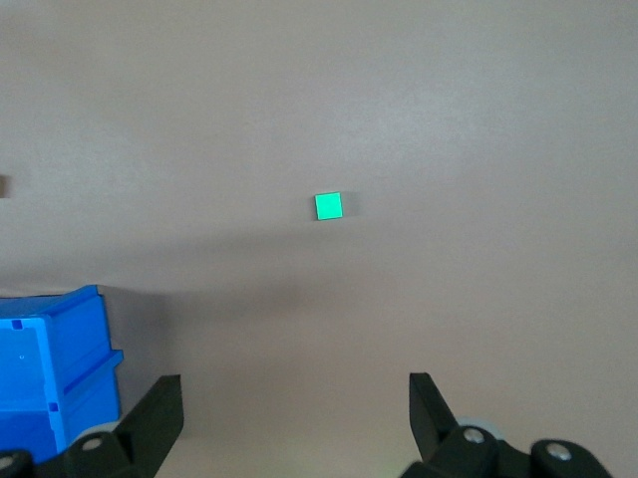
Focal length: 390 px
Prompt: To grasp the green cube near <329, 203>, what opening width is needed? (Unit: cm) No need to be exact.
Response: Approx. 4 cm.

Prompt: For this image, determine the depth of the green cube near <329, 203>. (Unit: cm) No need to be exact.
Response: Approx. 56 cm.

